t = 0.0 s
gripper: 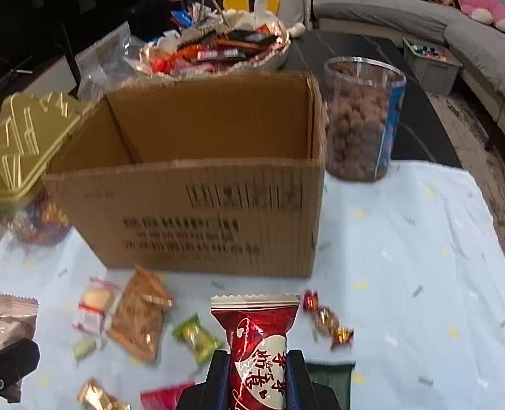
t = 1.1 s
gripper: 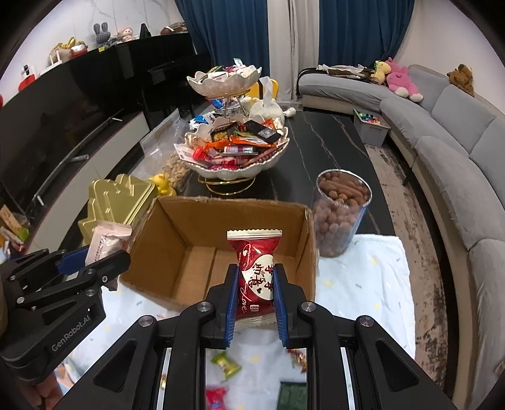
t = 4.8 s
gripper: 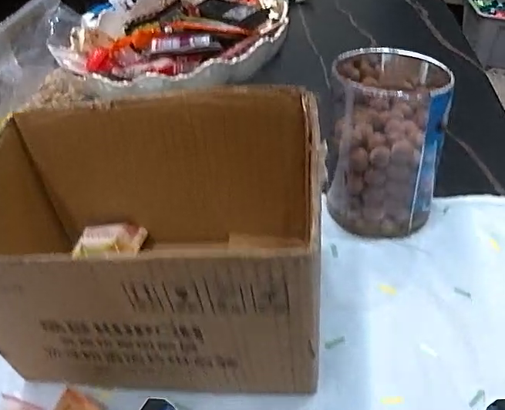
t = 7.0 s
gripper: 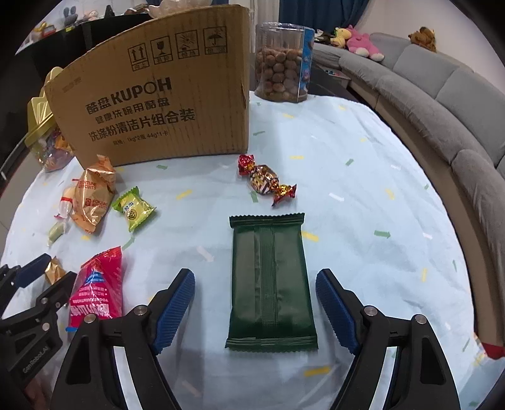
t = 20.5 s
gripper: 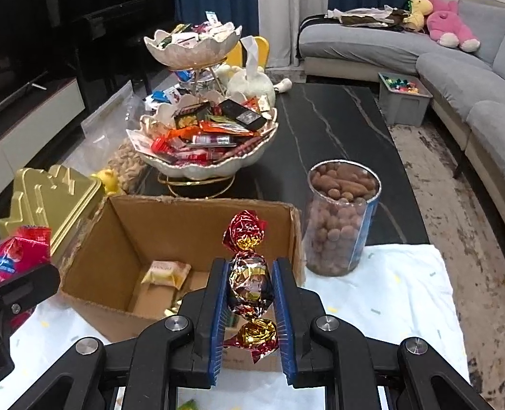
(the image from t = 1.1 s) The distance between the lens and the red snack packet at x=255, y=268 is 11 cm.
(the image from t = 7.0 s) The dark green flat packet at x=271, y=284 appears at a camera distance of 11 cm.
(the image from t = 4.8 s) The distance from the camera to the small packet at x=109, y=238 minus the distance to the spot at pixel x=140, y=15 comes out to -25 cm.
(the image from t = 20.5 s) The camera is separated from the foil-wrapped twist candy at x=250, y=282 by 11 cm.
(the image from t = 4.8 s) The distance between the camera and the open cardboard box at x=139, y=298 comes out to 23 cm.
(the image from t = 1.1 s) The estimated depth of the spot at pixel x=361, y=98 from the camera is 127 cm.
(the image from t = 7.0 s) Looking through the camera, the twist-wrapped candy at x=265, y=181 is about 16 cm away.
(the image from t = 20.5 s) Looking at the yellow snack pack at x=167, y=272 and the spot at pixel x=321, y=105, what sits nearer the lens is the yellow snack pack at x=167, y=272.
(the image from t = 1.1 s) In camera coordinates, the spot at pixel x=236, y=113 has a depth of 74 cm.
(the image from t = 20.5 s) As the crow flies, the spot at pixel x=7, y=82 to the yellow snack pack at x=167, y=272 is 162 cm.
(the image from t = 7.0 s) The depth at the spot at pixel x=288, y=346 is 9 cm.
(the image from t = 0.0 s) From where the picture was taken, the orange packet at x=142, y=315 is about 26 cm away.
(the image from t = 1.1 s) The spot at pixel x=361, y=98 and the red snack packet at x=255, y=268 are 181 cm apart.
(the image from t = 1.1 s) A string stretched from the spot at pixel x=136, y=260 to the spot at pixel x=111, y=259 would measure 13 cm.
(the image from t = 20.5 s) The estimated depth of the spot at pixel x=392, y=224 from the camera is 49 cm.
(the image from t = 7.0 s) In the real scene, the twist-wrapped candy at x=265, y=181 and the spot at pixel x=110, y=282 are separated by 14 cm, point to point.
